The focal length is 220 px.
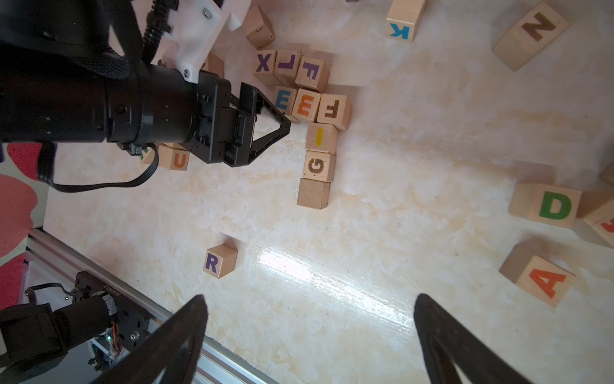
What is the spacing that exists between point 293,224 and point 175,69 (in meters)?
0.193

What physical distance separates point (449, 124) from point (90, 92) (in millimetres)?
288

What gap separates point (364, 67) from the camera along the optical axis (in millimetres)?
253

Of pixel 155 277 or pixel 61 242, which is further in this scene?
pixel 61 242

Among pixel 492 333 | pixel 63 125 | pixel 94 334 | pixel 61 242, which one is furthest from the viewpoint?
pixel 61 242

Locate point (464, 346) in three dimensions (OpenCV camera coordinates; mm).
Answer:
(48, 45, 65)

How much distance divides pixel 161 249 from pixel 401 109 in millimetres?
407

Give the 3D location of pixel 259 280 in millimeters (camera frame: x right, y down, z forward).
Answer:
(-65, 119, 295)

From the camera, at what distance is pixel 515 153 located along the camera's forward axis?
205 millimetres

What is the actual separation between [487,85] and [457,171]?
0.274 feet

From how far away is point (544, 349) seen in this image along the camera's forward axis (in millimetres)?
196

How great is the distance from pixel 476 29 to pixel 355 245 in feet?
0.805

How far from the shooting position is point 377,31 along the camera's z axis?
24.9cm

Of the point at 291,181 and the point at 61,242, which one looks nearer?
the point at 291,181

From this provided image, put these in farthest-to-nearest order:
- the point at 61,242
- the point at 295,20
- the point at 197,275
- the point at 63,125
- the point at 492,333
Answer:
1. the point at 61,242
2. the point at 197,275
3. the point at 295,20
4. the point at 492,333
5. the point at 63,125

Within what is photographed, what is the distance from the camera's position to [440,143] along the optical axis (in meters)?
0.226

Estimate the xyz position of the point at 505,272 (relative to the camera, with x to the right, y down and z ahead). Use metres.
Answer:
(0.184, 0.075, 0.199)

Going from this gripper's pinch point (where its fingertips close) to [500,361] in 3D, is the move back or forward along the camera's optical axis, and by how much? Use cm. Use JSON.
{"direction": "back", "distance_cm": 3.6}

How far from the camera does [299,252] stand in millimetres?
276

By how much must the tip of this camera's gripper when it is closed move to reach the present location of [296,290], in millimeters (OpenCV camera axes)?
(-14, 73, 181)

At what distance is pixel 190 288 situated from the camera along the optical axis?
13.18 inches

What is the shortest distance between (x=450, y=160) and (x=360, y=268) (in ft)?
0.480

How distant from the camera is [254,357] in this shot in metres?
0.295

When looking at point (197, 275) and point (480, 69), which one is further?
point (197, 275)

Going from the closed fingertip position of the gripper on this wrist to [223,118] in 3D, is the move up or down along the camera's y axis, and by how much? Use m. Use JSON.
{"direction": "up", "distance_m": 0.100}

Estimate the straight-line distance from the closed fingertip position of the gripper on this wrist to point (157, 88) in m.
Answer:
0.156

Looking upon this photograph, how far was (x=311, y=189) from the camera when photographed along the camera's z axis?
24.0cm
